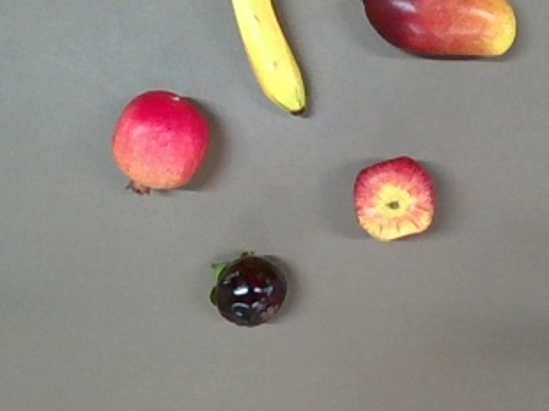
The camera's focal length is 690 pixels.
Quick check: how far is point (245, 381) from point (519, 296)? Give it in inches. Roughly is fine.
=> Best guess: 10 in.
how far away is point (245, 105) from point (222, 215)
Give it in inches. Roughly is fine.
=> roughly 4 in
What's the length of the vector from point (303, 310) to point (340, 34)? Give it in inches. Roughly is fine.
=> Looks like 10 in.
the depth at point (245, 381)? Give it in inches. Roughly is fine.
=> Close to 25 in.
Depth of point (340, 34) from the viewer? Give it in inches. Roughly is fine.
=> Around 23 in.
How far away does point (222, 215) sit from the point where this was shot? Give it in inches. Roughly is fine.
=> It's about 25 in away.
